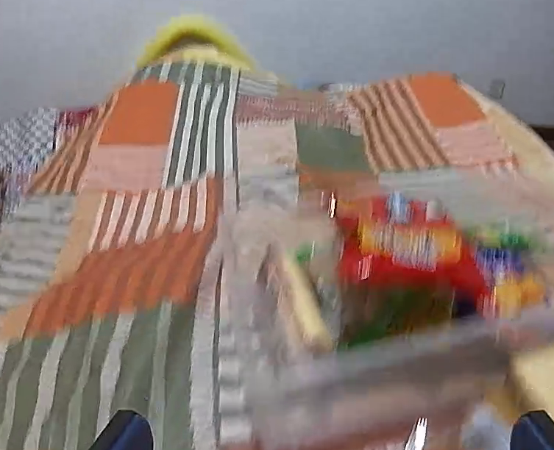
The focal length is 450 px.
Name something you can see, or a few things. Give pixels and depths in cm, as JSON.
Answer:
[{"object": "bin", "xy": [370, 394], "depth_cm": 21.3}]

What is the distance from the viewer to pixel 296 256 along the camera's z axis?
0.32 metres

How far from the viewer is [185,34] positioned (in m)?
1.46

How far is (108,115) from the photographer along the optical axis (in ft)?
2.33

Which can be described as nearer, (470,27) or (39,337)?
(39,337)

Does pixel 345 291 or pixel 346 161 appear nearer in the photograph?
pixel 345 291

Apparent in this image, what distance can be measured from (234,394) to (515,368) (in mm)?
177

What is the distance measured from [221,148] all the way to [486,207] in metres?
0.36

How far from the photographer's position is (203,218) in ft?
1.75

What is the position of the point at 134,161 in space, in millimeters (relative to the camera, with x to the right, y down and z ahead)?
(-210, -97, 639)

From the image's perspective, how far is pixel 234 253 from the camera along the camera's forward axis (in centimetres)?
28.2

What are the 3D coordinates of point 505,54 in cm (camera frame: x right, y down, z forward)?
(95.1, -77.2, 168.2)

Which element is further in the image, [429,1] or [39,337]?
[429,1]

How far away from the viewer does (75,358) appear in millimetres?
309

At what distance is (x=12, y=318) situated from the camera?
36.6 centimetres

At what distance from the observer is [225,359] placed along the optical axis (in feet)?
1.00

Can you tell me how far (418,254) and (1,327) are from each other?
14.37 inches

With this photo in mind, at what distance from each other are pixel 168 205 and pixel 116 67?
1.16 meters
